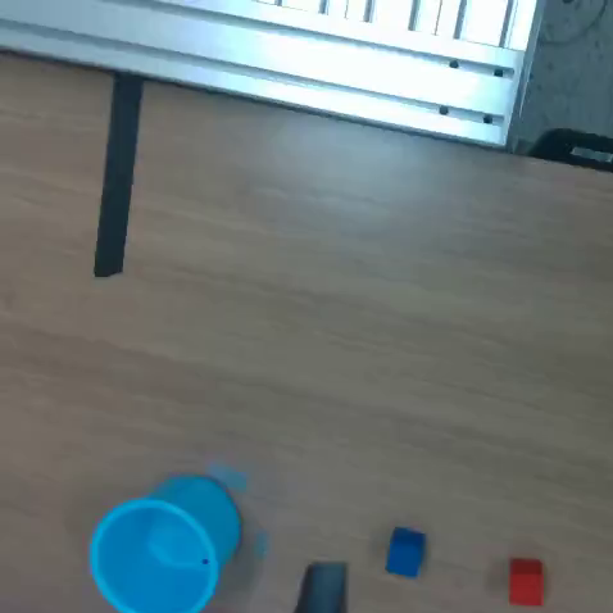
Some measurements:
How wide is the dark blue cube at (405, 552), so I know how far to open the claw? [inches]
1.1 inches.
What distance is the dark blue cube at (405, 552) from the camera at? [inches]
23.8 inches.
